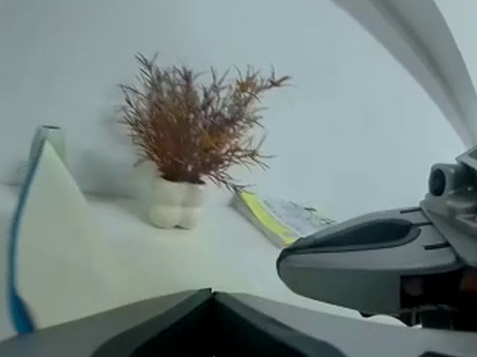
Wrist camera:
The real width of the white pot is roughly 8.9 centimetres.
